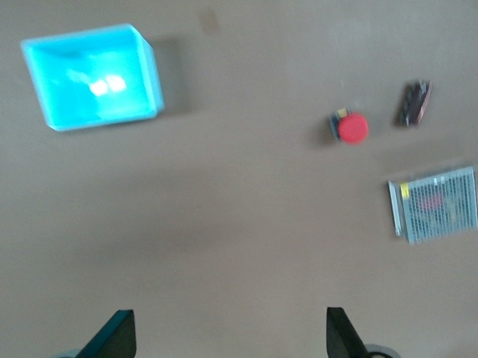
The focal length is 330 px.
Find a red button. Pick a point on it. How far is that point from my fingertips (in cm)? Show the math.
Where the fingertips would meet: at (232, 316), depth ~ 16.4 cm
Red button: at (353, 129), depth ~ 42.6 cm
Forward = object depth - fingertip depth = 42.6 - 16.4 = 26.2 cm
Right of the fingertips ~ 14.3 cm
Down from the fingertips ~ -14.7 cm
Straight-line distance = sqrt(forward**2 + right**2 + down**2) = sqrt(26.2**2 + 14.3**2 + (-14.7)**2) = 33.3 cm
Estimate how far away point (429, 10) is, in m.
0.448
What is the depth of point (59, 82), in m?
0.450
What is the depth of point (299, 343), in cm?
61.2
